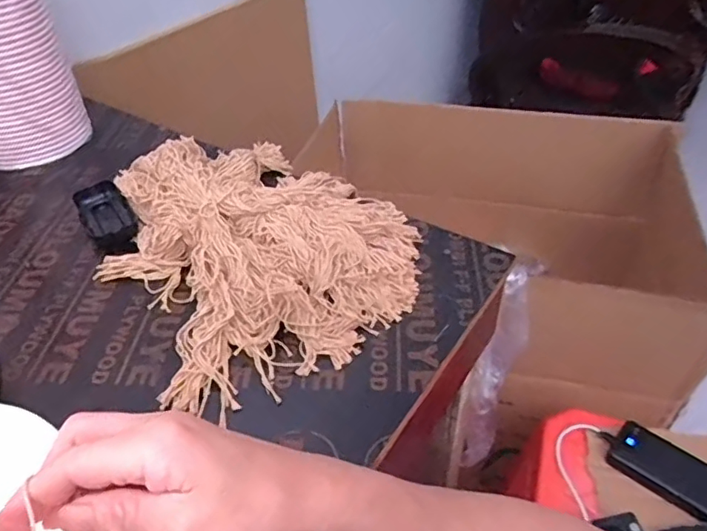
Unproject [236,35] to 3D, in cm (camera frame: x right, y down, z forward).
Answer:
(-30.7, -59.9, 145.0)

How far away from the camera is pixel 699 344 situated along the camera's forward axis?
2.473 ft

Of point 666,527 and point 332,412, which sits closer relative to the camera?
point 332,412

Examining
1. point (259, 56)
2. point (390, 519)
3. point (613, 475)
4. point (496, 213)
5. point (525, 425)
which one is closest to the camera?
point (390, 519)

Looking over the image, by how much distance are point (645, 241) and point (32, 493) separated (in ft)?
4.096

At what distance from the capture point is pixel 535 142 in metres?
1.155

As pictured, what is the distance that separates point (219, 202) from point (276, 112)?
106.3 centimetres

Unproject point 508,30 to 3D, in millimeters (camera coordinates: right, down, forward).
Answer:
(602, -912, 2152)

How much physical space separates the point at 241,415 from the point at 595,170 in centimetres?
96.0

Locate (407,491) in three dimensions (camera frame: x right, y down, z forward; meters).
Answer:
(0.029, 0.124, 0.304)

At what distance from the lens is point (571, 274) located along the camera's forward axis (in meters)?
1.346

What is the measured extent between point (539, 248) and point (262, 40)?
0.876m

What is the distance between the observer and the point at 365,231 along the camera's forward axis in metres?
0.586

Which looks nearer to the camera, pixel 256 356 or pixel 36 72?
pixel 256 356

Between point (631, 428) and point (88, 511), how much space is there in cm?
75.9

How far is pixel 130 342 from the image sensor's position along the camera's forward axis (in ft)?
1.721

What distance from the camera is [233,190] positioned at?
599 millimetres

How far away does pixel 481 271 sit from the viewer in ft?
1.888

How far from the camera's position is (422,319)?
53.1cm

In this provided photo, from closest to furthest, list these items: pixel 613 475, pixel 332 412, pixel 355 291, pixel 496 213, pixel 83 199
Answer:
pixel 332 412 < pixel 355 291 < pixel 83 199 < pixel 613 475 < pixel 496 213

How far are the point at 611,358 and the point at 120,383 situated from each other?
0.676 metres

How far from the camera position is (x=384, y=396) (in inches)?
18.49

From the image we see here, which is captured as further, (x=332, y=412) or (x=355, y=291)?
(x=355, y=291)
